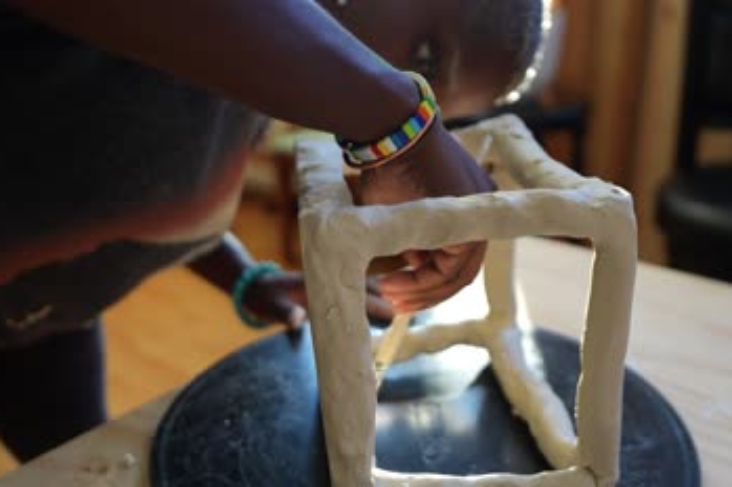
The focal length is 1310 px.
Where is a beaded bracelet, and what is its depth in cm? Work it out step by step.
Location: (397, 137)
Endpoints: (351, 166), (435, 99)
Apparent span = sqrt((435 - 351)^2 + (166 - 99)^2) = 107 px
True span: about 6.8 cm
Distance = focal length * true span / apparent span = 1310 * 6.8 / 107 = 83.3 cm
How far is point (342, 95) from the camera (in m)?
0.786
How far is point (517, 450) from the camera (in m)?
0.995
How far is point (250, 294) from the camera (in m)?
1.229
